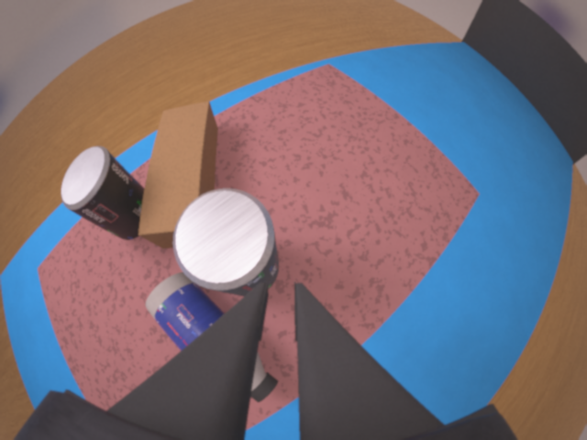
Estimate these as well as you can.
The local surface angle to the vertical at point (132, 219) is 0°.
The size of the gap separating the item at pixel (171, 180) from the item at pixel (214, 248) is 1.5 cm.
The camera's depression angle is 69°.
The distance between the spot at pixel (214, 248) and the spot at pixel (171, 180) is 13.4 cm.
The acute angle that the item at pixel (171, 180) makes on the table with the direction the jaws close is 83°.
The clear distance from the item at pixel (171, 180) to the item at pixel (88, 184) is 1.5 cm.
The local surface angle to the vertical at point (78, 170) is 90°.
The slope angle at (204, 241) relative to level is 0°.
